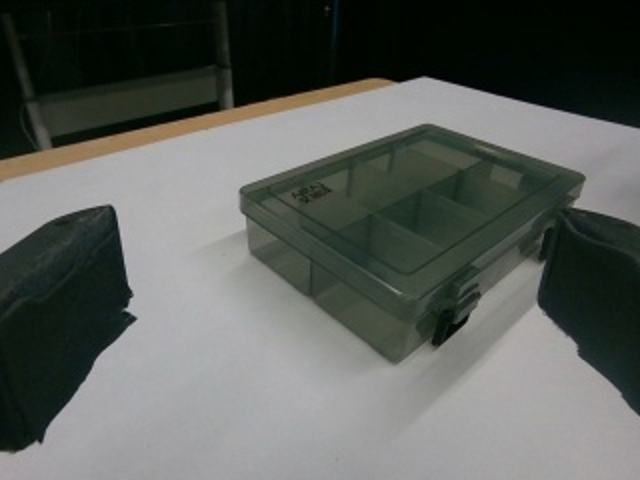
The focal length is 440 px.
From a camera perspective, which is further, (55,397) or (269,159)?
(269,159)

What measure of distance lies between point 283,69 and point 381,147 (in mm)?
1862

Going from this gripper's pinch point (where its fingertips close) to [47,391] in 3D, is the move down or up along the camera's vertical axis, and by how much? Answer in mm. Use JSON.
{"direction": "down", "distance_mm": 27}

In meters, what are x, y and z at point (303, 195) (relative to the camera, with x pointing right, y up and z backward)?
(-0.011, 0.027, -0.265)

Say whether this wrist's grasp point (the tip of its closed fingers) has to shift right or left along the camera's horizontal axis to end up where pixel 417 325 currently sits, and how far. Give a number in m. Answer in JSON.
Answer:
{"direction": "right", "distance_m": 0.044}

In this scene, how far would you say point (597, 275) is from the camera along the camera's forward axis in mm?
74

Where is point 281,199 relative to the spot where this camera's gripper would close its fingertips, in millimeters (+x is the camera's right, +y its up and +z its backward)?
(-24, 20, -152)

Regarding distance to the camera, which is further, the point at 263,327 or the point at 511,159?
the point at 511,159

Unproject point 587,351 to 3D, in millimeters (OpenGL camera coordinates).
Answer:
(46, -19, -76)

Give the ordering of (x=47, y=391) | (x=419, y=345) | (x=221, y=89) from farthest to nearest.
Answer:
(x=221, y=89)
(x=419, y=345)
(x=47, y=391)

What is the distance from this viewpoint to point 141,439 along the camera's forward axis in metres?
0.18

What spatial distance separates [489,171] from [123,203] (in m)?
0.29

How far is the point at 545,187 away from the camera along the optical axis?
0.29 metres

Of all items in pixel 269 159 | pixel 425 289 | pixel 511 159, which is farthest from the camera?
pixel 269 159

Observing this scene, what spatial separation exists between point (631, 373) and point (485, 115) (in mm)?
542

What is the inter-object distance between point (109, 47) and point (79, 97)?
0.799 ft

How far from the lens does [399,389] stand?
20.5 cm

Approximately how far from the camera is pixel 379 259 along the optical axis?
0.700 feet

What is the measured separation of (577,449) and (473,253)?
0.309 feet

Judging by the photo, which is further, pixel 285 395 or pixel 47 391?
pixel 285 395

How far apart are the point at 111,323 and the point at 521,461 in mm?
173

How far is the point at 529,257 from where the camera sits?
0.973 feet

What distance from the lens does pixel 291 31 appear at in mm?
1946

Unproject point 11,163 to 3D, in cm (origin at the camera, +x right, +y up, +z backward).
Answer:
(-31.3, 7.8, -42.6)

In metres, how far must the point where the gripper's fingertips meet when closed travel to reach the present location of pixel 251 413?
0.12

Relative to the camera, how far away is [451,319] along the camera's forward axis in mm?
211

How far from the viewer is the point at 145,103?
1631 mm
